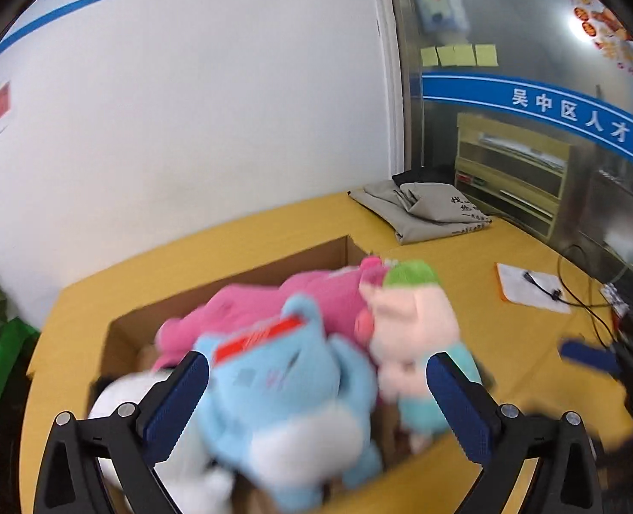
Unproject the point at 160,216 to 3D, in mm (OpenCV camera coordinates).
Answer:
(-473, -130, 702)

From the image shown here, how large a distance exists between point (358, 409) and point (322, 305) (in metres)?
0.124

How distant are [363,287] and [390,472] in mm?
213

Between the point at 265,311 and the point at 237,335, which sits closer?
the point at 237,335

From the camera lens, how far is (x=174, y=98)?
0.557 m

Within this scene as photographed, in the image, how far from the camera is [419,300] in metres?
0.230

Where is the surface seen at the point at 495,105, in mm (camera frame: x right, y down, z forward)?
(523, -461, 553)

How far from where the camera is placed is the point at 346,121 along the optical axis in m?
0.800

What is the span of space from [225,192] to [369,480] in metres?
0.781

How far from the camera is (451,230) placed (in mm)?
601

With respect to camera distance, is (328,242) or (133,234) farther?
(133,234)

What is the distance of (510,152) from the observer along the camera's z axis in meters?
0.587

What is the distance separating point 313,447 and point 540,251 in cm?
70.8

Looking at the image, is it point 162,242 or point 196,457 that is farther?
point 162,242

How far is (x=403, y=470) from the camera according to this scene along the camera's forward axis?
8.18 inches

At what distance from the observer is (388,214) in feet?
2.151

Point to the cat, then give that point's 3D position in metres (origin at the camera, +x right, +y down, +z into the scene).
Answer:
[286,392], at (-0.023, 0.102, 0.181)

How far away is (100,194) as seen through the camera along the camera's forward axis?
575 mm
